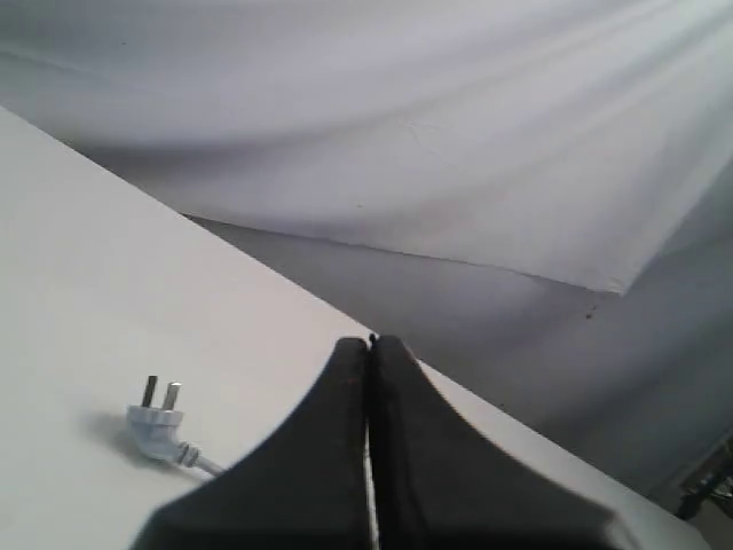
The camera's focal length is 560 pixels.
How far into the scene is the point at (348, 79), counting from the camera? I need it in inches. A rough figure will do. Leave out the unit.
33

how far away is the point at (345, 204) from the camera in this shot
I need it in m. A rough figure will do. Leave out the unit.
0.94

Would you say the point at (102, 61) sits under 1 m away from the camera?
Yes

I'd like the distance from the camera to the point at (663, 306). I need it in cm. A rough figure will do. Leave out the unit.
103

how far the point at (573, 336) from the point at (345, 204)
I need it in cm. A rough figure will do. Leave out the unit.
50

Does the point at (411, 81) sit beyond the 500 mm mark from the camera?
Yes

